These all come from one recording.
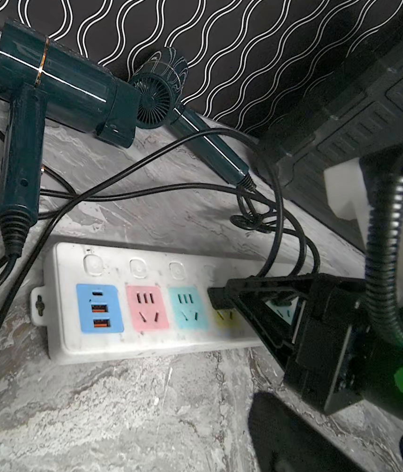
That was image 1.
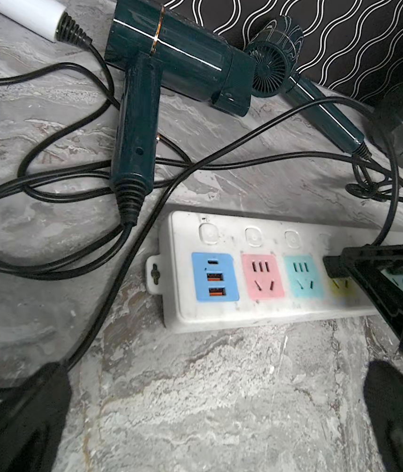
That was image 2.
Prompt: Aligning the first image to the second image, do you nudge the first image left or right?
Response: right

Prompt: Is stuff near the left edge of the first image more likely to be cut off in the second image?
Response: no

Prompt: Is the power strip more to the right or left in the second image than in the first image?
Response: right

